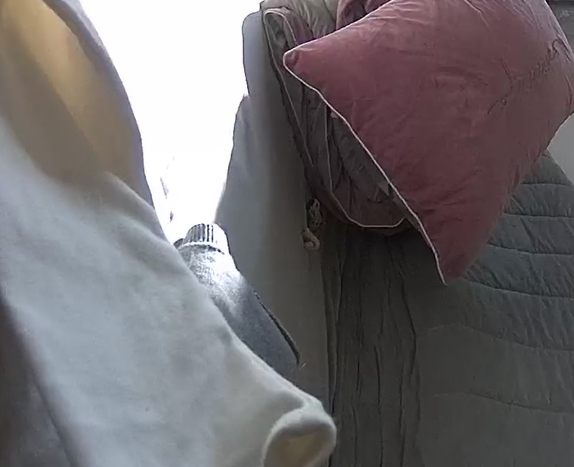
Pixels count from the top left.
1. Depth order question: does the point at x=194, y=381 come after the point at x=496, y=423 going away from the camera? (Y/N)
N
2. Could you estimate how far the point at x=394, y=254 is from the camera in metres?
1.023 m
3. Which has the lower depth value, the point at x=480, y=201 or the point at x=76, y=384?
the point at x=76, y=384
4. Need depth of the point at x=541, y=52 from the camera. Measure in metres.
0.879 m
